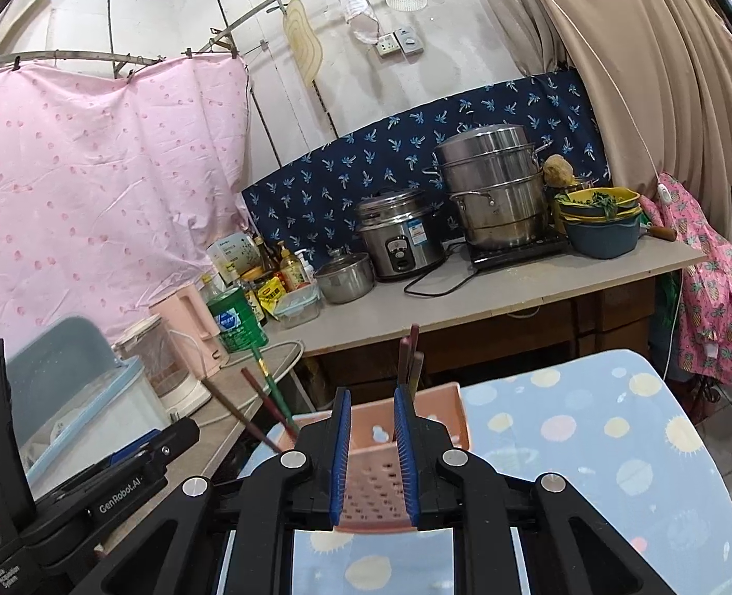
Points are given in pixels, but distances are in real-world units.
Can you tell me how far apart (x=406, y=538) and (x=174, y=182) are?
3.969 feet

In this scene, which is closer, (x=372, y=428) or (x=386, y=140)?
(x=372, y=428)

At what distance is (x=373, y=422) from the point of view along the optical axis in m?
0.314

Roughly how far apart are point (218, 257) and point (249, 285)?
0.199 m

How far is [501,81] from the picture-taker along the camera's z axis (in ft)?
3.211

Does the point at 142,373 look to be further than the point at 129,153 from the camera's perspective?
No

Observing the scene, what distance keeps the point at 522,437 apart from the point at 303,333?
66.0 centimetres

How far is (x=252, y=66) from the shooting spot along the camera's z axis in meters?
1.131

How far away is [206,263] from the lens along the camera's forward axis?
3.648 feet

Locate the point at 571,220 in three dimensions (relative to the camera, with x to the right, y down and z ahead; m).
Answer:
(0.500, -0.197, 0.660)

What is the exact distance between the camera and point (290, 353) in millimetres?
721

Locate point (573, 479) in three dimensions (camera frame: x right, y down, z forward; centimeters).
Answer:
(22.6, 19.4, 25.4)

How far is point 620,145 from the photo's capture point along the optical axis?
731mm

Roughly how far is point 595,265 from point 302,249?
1.039 metres

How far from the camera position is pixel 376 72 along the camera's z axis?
1.069 meters

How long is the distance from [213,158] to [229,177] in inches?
5.03

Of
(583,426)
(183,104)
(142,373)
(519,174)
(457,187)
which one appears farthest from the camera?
(183,104)

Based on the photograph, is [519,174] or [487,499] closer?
[487,499]

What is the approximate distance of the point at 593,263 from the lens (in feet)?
2.097

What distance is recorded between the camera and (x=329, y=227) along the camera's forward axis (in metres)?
1.293

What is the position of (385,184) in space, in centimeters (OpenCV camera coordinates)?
(7.2, -42.0, 114.9)

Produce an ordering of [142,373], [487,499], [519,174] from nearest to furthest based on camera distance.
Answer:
[487,499]
[142,373]
[519,174]

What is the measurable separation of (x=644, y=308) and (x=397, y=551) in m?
0.847
